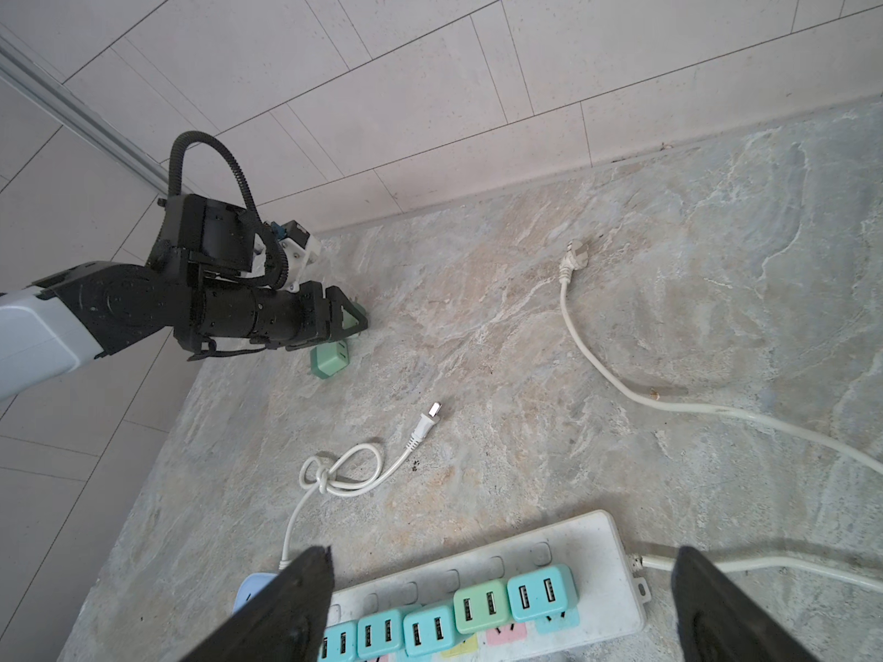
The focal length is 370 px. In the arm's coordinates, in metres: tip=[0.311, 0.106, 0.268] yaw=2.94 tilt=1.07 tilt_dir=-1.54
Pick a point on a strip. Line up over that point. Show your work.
Strip: at (584, 545)
Going straight down, the gripper lands at: (622, 587)
Error right in the picture: about -0.023 m
Error up in the picture: about 0.027 m
Picture right, in the arm's axes = (cos(yaw), sin(yaw)) = (cos(2.94), sin(2.94)) = (-0.980, 0.200)
Picture up, in the arm's axes = (-sin(yaw), cos(yaw)) = (-0.200, -0.980)
Move = error right * picture right + error up * picture up = -0.023 * (-0.980, 0.200) + 0.027 * (-0.200, -0.980) = (0.017, -0.031) m
Target = tip + move = (0.311, 0.106) + (0.017, -0.031) = (0.328, 0.075) m
Distance to move = sqrt(0.017^2 + (-0.031)^2) = 0.035 m
Lined up before moving (within 0.02 m)? 0.035 >= 0.02, so no
